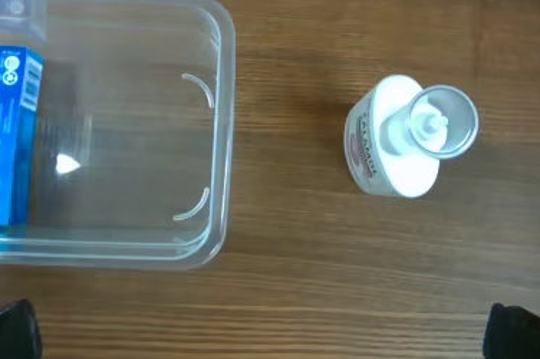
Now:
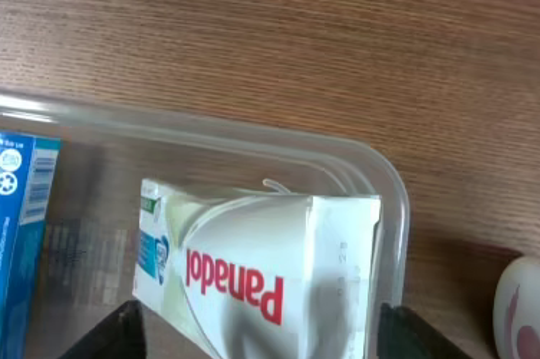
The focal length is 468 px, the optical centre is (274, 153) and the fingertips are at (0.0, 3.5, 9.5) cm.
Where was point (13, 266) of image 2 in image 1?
[18, 132]
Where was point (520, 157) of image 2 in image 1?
[351, 42]
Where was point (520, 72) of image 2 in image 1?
out of view
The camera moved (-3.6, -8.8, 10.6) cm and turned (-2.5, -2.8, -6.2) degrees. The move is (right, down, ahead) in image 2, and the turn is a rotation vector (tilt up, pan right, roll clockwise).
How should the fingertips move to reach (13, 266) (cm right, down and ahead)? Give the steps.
Same point in image 1: (18, 132)
Lens distortion: small
Without the rotation = (18, 132) rotated by (2.5, 2.8, 6.2) degrees = (51, 87)
Parallax in y = 87 - 266 = -179 px
Pixels from centre = 87 - 153 = -66 px
Depth = (focal length × move down - pixels from centre × move ahead) / parallax = (468 × (-8.8) - (-66) × 10.6) / (-179) = (-4118.4 - (-699.6)) / (-179) = -3418.8 / (-179) = 19.1 cm
Right of the camera = (x - centre x) × depth / focal length = (13 - 274) × 19.1 / 468 = -10.7 cm
Down from the camera = (y - centre y) × depth / focal length = (266 - 153) × 19.1 / 468 = 4.6 cm
Offset = (right, down, depth) - fingertips = (-10.7, 4.6, 19.1) - (0.0, 3.5, 9.5) = (-10.7, 1.1, 9.6) cm
Would the fingertips close on that exact spot? no
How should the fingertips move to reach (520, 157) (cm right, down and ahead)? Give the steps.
Same point in image 1: (351, 42)
Lens distortion: small
Without the rotation = (351, 42) rotated by (2.5, 2.8, 6.2) degrees = (389, 29)
Parallax in x = 389 - 520 = -131 px
Pixels from centre = 389 - 274 = 115 px
Depth = (focal length × move right - pixels from centre × move ahead) / parallax = (468 × (-3.6) - 115 × 10.6) / (-131) = (-1684.8 - 1219) / (-131) = -2903.8 / (-131) = 22.2 cm
Right of the camera ≈ 11.9 cm
Down from the camera ≈ 0.2 cm
Offset = (right, down, depth) - fingertips = (11.9, 0.2, 22.2) - (0.0, 3.5, 9.5) = (11.9, -3.3, 12.7) cm
Would the fingertips close on that exact spot? no
